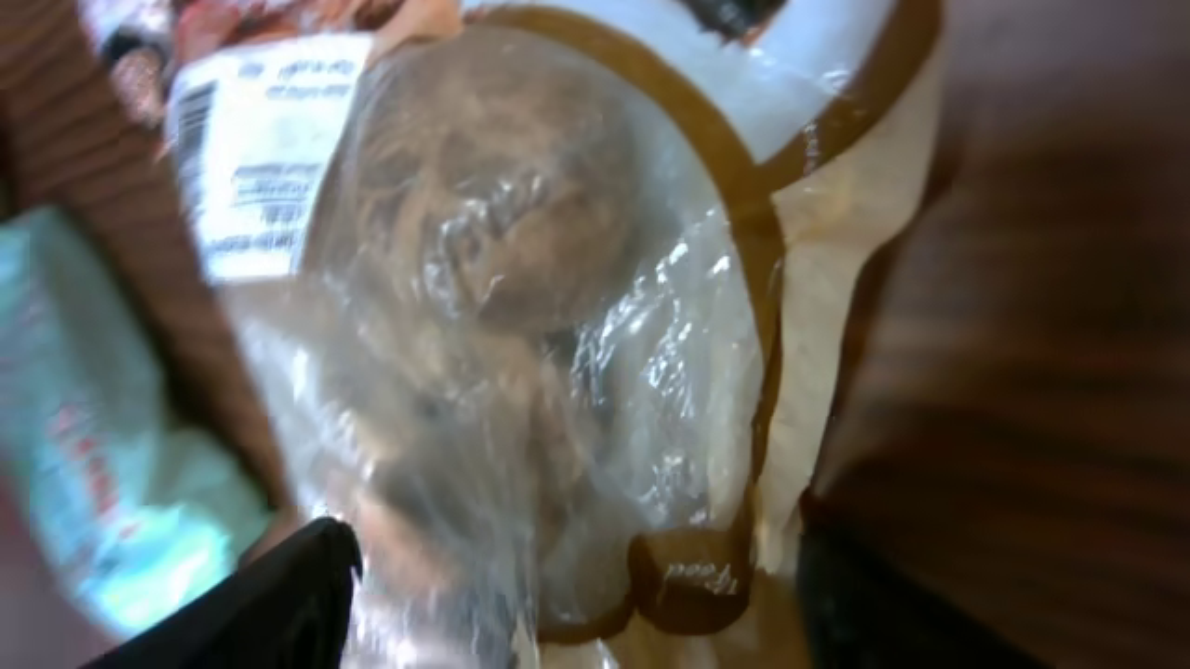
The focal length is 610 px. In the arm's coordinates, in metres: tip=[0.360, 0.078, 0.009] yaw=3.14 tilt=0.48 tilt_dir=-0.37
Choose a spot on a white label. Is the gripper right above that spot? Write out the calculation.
White label: pixel (263, 95)
Where the gripper would land: (591, 549)
Error right in the image ≈ -0.055 m
Error up in the image ≈ 0.070 m
Image right, in the arm's axes = (cos(yaw), sin(yaw)) = (cos(3.14), sin(3.14)) = (-1.000, 0.002)
Image up, in the arm's axes = (-sin(yaw), cos(yaw)) = (-0.002, -1.000)
Move = error right × image right + error up × image up = -0.055 × (-1.000, 0.002) + 0.070 × (-0.002, -1.000) = (0.055, -0.070) m
Goal = tip + move = (0.360, 0.078) + (0.055, -0.070) = (0.415, 0.008) m
Distance to move = √(0.055² + (-0.070)²) = 0.089 m
Lined up (within 0.02 m)? 0.089 ≥ 0.02, so no
